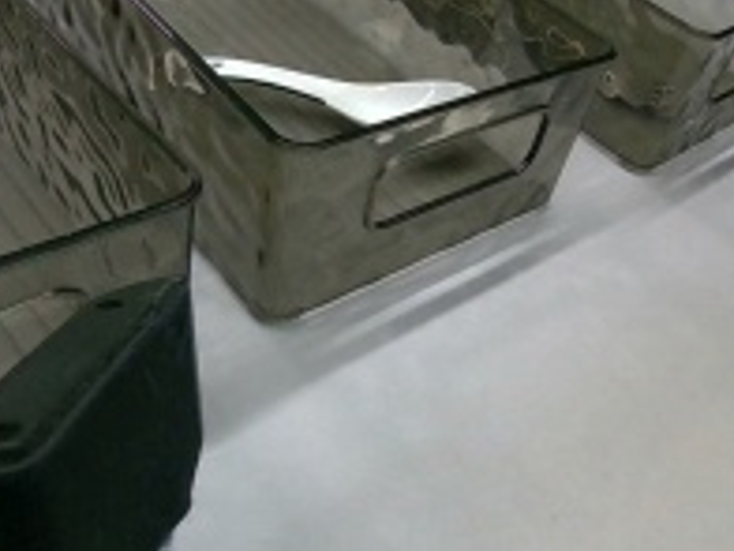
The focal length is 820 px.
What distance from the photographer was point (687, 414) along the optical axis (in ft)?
0.916

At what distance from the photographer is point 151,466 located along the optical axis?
8.9 centimetres

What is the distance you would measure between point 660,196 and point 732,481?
0.154 meters

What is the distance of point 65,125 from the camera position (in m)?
0.264

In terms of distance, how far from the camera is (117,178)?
0.809 feet

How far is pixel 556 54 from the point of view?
32.2cm

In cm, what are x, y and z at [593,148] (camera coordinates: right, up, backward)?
(11.2, 6.3, -39.2)

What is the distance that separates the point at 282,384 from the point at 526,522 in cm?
8.7

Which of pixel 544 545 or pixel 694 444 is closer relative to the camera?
pixel 544 545

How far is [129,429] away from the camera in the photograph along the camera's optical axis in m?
0.084

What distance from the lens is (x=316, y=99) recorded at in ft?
1.157

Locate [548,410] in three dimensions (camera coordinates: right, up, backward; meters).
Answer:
(0.062, -0.046, -0.272)

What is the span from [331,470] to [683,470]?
0.117 m

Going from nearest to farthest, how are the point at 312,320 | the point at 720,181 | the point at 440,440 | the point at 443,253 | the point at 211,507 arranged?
the point at 211,507 < the point at 440,440 < the point at 312,320 < the point at 443,253 < the point at 720,181

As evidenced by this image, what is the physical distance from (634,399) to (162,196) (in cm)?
17.2

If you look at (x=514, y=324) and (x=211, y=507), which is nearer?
(x=211, y=507)

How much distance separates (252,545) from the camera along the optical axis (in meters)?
0.224

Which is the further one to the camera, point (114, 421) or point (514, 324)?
point (514, 324)

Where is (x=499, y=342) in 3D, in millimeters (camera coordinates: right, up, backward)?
(48, -24, -291)

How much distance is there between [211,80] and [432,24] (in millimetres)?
167

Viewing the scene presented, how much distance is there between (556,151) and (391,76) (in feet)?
0.375

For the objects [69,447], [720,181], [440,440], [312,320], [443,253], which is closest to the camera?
[69,447]

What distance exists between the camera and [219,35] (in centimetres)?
40.1
